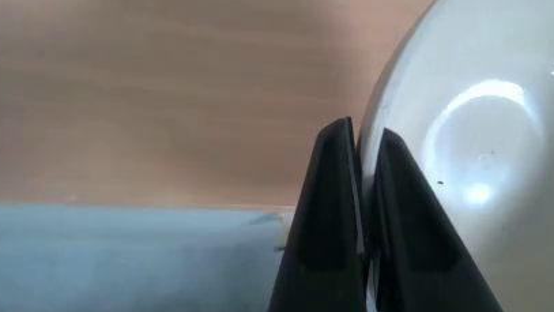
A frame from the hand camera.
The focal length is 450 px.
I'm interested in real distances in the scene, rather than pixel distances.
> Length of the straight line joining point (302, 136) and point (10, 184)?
About 0.125 m.
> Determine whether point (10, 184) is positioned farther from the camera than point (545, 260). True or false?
true
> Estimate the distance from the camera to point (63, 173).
0.187 m, roughly.
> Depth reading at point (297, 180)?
About 0.218 m from the camera.
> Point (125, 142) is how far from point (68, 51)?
About 0.047 m, straight-line.
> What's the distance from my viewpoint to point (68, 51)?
Roughly 0.203 m.
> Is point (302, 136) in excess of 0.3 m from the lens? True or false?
false
